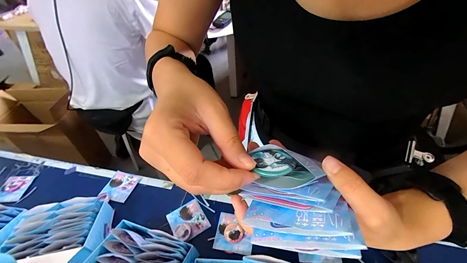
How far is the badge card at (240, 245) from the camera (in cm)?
42.6
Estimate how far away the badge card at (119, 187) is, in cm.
52.3
